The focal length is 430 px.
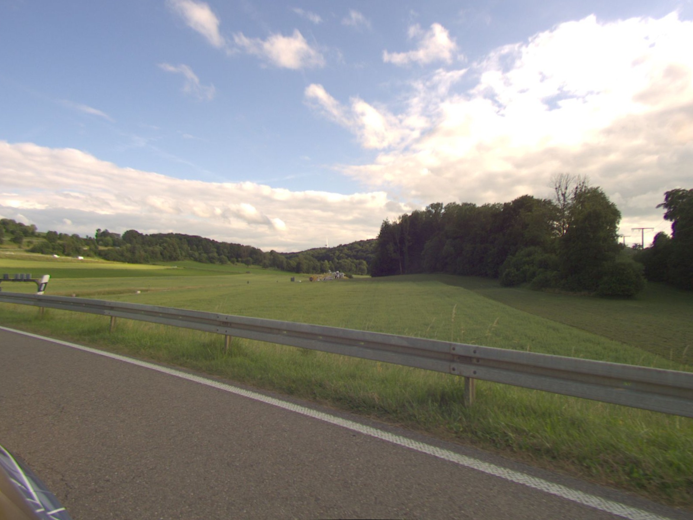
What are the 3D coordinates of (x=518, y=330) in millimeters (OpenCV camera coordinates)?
(17771, 7087, 43967)

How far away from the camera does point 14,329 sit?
10845 millimetres

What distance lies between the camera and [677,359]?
3390 centimetres

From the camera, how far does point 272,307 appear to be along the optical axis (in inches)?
2824

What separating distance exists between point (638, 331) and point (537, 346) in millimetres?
20791

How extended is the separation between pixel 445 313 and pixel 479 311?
6.25 m

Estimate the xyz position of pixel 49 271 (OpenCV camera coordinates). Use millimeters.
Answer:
(-8028, 303, 12050)

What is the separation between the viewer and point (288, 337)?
40.2 metres

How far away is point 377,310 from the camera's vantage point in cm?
6799

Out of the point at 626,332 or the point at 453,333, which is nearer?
the point at 453,333

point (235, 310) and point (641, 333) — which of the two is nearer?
point (641, 333)

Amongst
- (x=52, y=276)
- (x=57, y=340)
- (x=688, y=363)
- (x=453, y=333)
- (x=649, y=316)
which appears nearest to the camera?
(x=57, y=340)

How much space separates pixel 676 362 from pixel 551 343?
356 inches

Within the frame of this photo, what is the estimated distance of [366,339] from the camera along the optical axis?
1545 inches

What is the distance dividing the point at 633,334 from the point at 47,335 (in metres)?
52.8

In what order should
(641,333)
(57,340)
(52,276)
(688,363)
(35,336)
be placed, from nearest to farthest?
(57,340), (35,336), (52,276), (688,363), (641,333)

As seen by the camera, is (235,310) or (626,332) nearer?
(626,332)

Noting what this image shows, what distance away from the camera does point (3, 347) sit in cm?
834

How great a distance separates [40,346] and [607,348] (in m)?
36.9

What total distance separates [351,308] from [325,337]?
27.3m

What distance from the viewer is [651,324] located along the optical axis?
52.1 meters

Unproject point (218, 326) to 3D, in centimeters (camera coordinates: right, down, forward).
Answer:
(-1401, 713, 4802)

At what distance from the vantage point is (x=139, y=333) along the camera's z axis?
11718 millimetres
